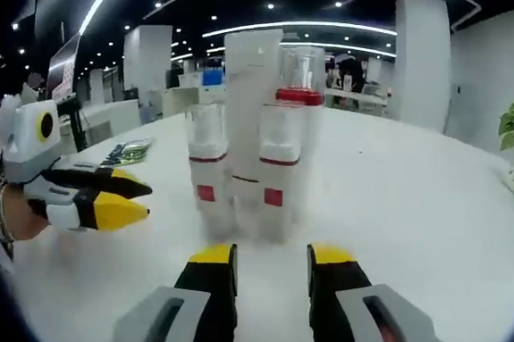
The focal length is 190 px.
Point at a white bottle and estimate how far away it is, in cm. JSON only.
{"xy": [206, 118], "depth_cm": 12.7}
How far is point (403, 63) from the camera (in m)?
1.701
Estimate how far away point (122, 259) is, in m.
0.133
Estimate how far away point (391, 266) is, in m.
0.144
